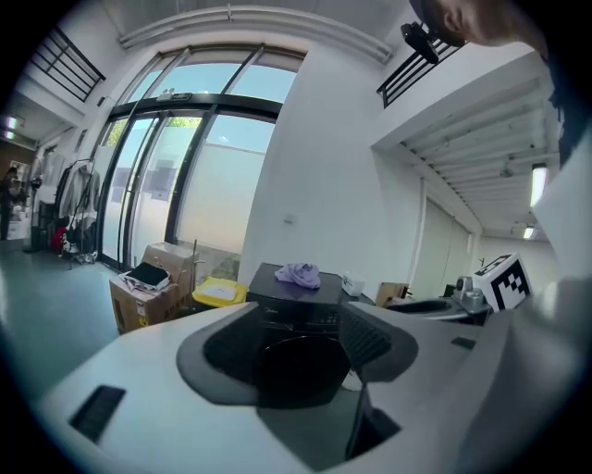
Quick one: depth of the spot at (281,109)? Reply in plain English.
It's about 1.21 m away.
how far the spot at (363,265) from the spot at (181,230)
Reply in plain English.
2.15 m or so.
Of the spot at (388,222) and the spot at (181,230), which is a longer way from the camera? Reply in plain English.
The spot at (388,222) lies farther out.
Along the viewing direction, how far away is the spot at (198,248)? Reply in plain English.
The camera is 1.39 m from the spot at (198,248).
